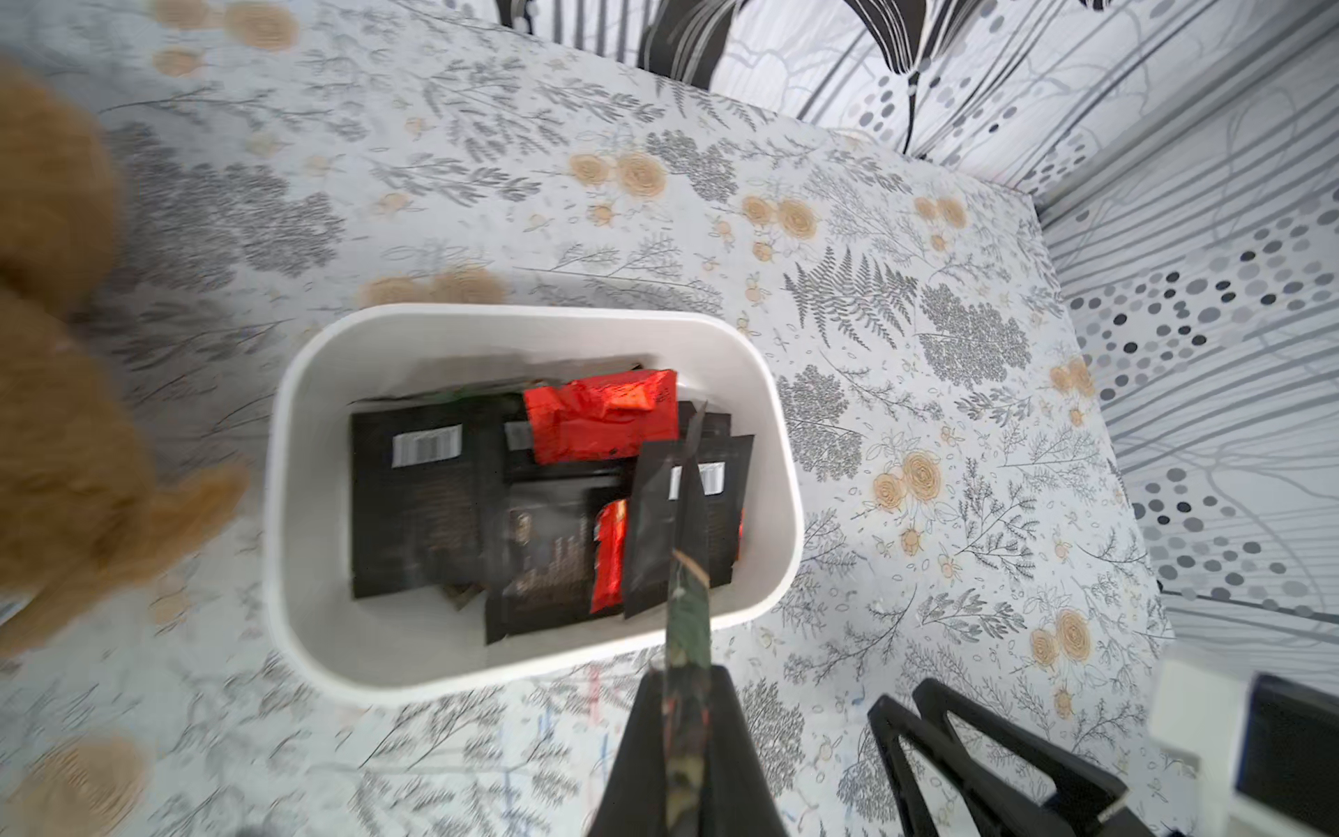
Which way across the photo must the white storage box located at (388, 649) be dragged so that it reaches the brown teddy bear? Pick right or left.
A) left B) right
A

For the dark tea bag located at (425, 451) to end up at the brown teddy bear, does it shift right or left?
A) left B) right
A

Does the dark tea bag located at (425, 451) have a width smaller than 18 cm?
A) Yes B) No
A

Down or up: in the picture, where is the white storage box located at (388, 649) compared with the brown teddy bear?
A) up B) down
B

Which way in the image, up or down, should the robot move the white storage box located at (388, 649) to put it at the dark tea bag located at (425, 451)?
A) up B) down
A

